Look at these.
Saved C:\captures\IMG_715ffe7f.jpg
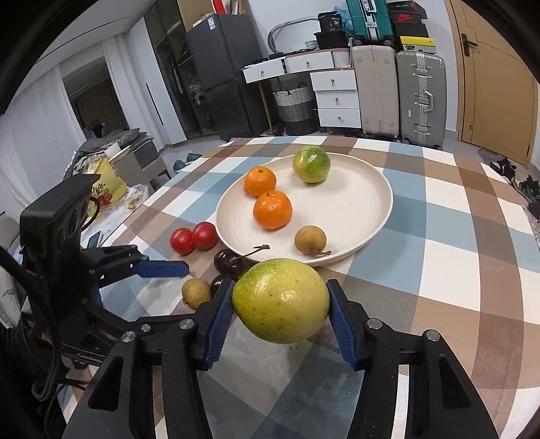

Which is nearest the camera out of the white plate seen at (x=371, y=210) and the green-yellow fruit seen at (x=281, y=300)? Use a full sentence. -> Measured from the camera, the closer of the white plate seen at (x=371, y=210) and the green-yellow fruit seen at (x=281, y=300) is the green-yellow fruit.
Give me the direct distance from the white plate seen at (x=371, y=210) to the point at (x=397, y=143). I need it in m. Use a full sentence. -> The distance separating the white plate seen at (x=371, y=210) and the point at (x=397, y=143) is roughly 0.252 meters.
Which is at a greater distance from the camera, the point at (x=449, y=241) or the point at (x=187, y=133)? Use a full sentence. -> Between the point at (x=449, y=241) and the point at (x=187, y=133), the greater distance from the camera belongs to the point at (x=187, y=133).
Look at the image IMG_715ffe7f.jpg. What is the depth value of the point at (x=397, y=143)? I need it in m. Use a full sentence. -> The camera sees the point at (x=397, y=143) at a depth of 0.366 meters.
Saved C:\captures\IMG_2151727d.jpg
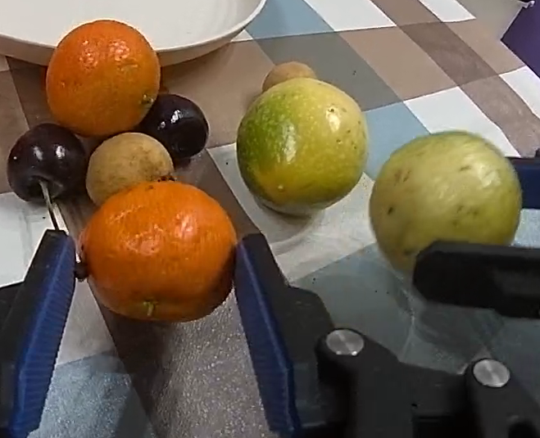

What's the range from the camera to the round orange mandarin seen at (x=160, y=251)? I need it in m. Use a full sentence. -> The camera sees the round orange mandarin seen at (x=160, y=251) at a depth of 0.120 meters.
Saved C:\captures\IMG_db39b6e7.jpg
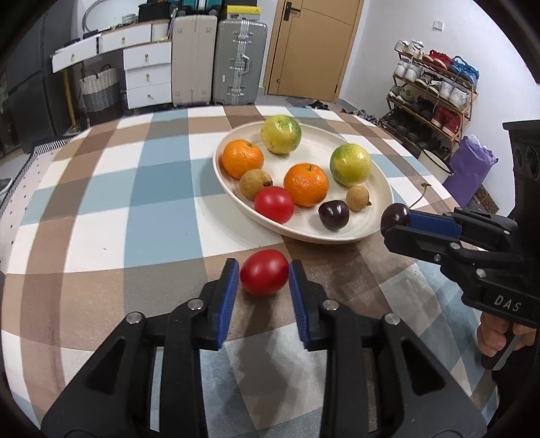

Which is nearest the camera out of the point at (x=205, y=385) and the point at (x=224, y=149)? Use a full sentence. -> In the comparison between the point at (x=205, y=385) and the point at (x=224, y=149), the closer to the camera is the point at (x=205, y=385).
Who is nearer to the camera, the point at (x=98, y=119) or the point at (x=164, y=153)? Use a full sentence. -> Of the point at (x=98, y=119) and the point at (x=164, y=153), the camera is closer to the point at (x=164, y=153).
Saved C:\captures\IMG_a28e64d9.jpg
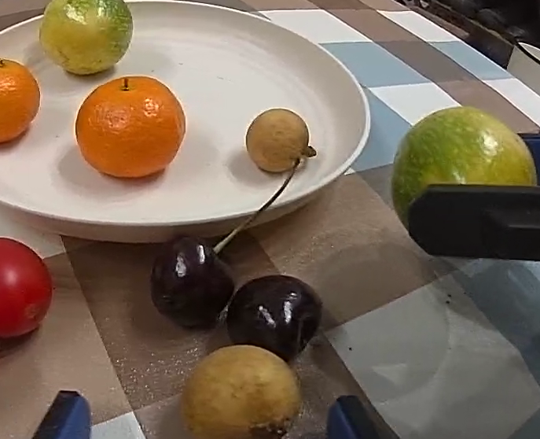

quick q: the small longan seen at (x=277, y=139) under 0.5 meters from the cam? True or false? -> True.
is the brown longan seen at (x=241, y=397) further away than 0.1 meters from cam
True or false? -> True.
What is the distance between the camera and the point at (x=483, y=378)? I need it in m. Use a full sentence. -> Seen from the camera, the point at (x=483, y=378) lies at a depth of 0.193 meters.
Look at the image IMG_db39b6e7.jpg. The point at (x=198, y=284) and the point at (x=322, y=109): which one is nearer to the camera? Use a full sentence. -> Of the point at (x=198, y=284) and the point at (x=322, y=109), the shallower in depth is the point at (x=198, y=284).
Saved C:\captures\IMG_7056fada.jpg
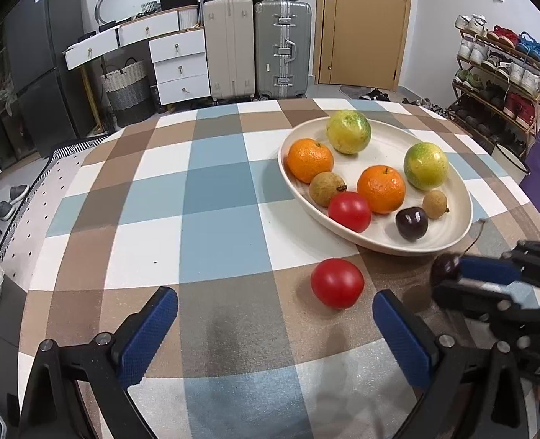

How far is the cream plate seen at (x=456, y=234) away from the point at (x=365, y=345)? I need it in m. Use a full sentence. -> The Euclidean distance from the cream plate seen at (x=456, y=234) to the point at (x=365, y=345) measures 0.162 meters.
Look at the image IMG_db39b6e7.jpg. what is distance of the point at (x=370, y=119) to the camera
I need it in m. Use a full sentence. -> As far as I can tell, the point at (x=370, y=119) is 1.981 meters from the camera.
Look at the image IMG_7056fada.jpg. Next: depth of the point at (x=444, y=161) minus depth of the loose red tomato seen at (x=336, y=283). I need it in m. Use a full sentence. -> Relative to the camera, the point at (x=444, y=161) is deeper than the loose red tomato seen at (x=336, y=283) by 0.066 meters.
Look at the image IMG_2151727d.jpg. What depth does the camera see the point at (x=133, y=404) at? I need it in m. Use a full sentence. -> The camera is separated from the point at (x=133, y=404) by 0.174 meters.
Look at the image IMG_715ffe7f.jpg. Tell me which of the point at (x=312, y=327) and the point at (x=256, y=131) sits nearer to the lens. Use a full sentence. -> Comparing the point at (x=312, y=327) and the point at (x=256, y=131), the smaller distance from the camera belongs to the point at (x=312, y=327).
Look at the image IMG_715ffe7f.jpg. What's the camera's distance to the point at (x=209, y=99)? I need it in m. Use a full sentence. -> In camera coordinates, the point at (x=209, y=99) has a depth of 2.107 meters.
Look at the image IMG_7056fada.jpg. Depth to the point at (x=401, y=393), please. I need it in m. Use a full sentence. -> As far as I can tell, the point at (x=401, y=393) is 0.122 meters from the camera.
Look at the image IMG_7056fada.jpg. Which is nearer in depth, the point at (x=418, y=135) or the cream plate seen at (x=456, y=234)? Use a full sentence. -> Checking the point at (x=418, y=135) against the cream plate seen at (x=456, y=234), the one with less depth is the cream plate seen at (x=456, y=234).
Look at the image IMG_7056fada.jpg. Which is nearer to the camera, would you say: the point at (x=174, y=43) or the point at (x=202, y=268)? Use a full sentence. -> Comparing the point at (x=174, y=43) with the point at (x=202, y=268), the nearer to the camera is the point at (x=202, y=268).
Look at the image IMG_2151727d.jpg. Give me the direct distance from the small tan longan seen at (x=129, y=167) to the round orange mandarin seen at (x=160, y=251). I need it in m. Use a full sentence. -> As the crow flies, the small tan longan seen at (x=129, y=167) to the round orange mandarin seen at (x=160, y=251) is 0.082 meters.
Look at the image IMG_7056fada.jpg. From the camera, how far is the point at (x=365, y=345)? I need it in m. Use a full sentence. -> The distance between the lens and the point at (x=365, y=345) is 0.154 meters.
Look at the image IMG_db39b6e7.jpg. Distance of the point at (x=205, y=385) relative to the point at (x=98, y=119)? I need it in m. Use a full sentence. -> The Euclidean distance from the point at (x=98, y=119) to the point at (x=205, y=385) measures 2.213 meters.
